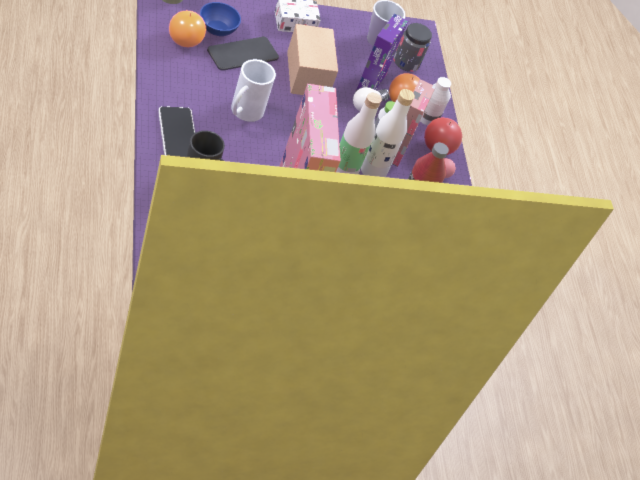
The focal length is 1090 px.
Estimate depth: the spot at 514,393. 322 cm.
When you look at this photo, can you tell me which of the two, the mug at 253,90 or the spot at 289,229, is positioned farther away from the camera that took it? The mug at 253,90.
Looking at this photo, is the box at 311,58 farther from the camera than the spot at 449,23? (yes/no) No.
